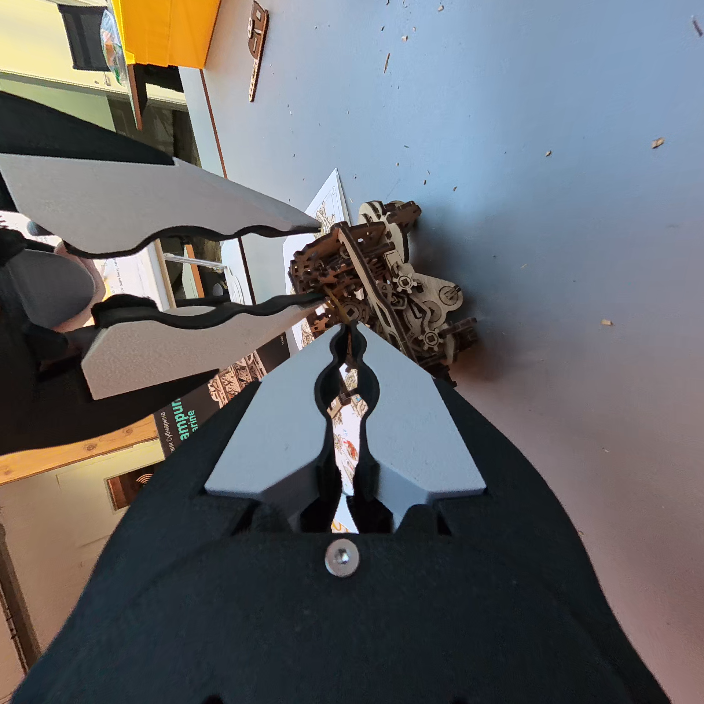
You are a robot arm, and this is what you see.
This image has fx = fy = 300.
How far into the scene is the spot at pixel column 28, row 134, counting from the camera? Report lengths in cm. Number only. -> 7.5
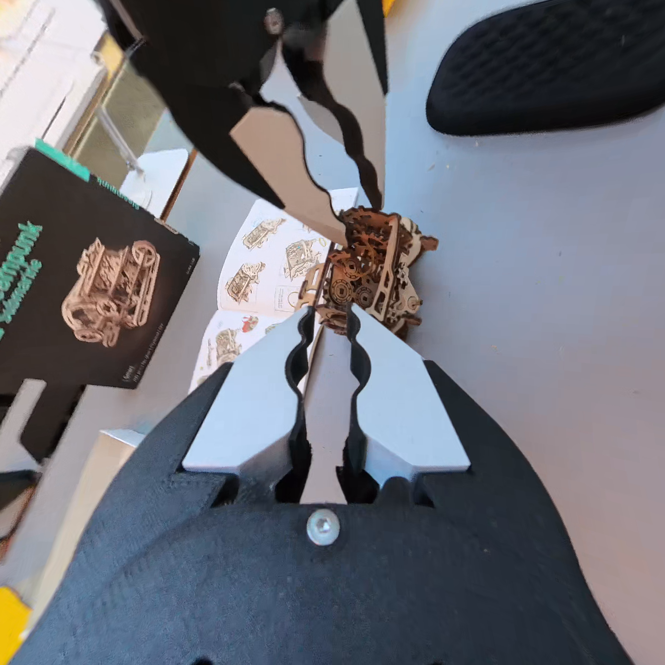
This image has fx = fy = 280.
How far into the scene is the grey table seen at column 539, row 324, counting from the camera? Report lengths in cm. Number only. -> 19.4
